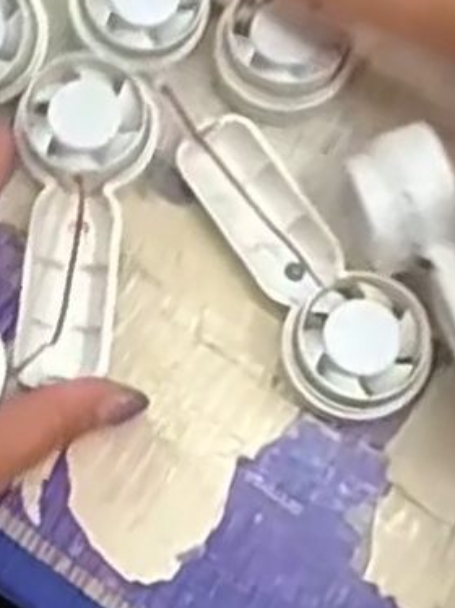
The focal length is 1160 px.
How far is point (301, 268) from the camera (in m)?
0.368
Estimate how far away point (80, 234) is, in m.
0.372
